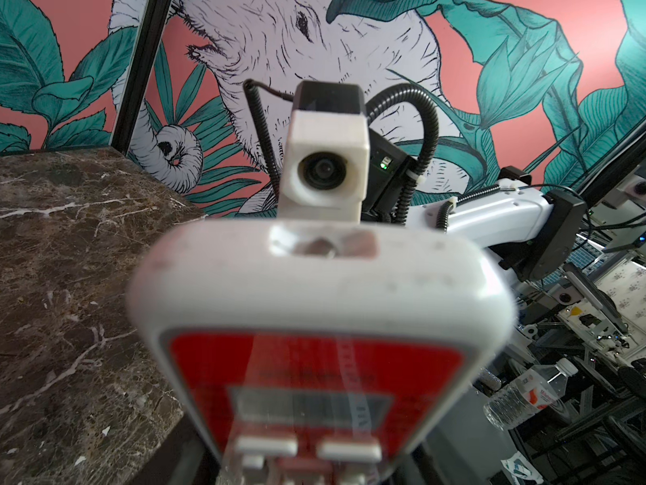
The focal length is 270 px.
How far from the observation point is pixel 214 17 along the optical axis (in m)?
0.596

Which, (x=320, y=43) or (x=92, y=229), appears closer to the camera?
(x=92, y=229)

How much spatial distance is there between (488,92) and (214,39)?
619mm

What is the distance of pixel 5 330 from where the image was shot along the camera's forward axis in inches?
11.08

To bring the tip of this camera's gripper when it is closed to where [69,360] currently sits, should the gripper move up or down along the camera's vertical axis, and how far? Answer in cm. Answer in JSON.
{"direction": "down", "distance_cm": 8.1}

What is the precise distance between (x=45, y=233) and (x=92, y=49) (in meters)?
0.395

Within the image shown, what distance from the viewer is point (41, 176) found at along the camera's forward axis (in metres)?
0.457

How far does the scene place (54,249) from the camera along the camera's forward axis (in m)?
0.379

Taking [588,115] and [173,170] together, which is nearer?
[588,115]

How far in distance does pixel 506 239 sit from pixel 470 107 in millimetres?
387

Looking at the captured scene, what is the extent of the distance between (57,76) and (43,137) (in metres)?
0.125

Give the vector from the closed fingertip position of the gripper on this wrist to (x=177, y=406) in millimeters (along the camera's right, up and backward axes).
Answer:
(-178, -145, -241)

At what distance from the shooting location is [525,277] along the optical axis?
373 millimetres

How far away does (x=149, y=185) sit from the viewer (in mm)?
630

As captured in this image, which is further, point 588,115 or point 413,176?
point 588,115

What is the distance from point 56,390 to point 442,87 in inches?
30.39

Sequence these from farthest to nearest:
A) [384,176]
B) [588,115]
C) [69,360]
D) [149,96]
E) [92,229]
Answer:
[149,96], [588,115], [92,229], [69,360], [384,176]

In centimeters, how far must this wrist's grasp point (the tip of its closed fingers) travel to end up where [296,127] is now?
8.5

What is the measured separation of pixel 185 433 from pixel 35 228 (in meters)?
0.521

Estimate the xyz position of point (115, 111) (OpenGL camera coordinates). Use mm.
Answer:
(-539, 318, -656)

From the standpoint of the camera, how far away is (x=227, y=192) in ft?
2.409

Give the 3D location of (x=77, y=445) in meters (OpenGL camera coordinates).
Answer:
(-0.245, -0.188, -0.257)

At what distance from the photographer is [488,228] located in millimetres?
312

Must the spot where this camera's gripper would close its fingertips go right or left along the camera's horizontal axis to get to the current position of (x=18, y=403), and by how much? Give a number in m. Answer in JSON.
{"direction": "left", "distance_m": 0.294}

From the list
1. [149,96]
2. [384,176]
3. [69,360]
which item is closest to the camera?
[384,176]

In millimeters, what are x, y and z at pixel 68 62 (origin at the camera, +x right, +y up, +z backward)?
(-513, 339, -498)

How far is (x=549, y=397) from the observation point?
2.206ft
